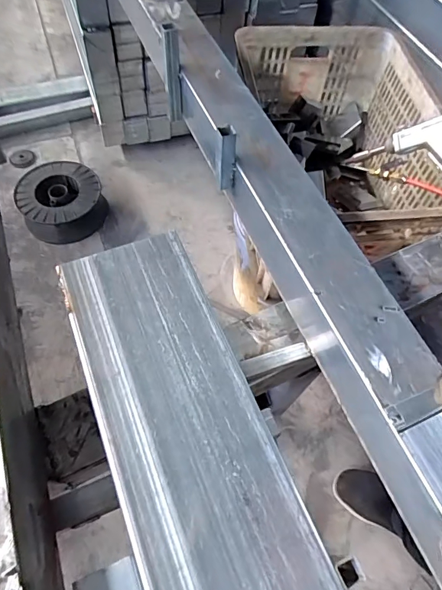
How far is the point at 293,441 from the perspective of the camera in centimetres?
107.0

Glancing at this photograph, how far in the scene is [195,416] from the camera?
40.0cm

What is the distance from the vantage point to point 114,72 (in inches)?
48.10

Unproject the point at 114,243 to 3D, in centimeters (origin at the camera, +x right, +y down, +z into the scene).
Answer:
(-34.4, -16.8, 134.8)

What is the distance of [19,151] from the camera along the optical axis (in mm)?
1455

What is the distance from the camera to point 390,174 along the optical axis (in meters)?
0.726

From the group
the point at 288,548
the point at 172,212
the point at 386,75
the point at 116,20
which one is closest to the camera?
the point at 288,548

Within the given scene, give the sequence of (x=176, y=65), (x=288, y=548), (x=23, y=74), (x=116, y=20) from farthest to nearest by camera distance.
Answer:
(x=23, y=74)
(x=116, y=20)
(x=176, y=65)
(x=288, y=548)

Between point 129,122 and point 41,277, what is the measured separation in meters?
0.600

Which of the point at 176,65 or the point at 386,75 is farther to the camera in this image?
the point at 386,75

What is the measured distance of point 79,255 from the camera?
1.323 meters

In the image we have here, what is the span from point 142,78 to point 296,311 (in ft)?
3.517

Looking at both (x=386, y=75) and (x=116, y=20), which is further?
(x=116, y=20)

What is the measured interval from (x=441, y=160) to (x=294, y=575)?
2.004 feet

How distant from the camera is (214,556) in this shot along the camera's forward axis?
34.2 centimetres

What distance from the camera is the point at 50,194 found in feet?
4.168

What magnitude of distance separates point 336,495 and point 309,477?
7.2 cm

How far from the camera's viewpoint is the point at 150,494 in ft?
1.196

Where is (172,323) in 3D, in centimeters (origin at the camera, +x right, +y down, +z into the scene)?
(-5.2, 3.1, 44.8)

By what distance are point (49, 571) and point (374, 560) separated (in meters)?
0.869

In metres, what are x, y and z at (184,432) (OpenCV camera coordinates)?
(-0.035, 0.130, 0.392)

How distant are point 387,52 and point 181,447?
92.8 centimetres

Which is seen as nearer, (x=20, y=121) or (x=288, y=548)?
(x=288, y=548)
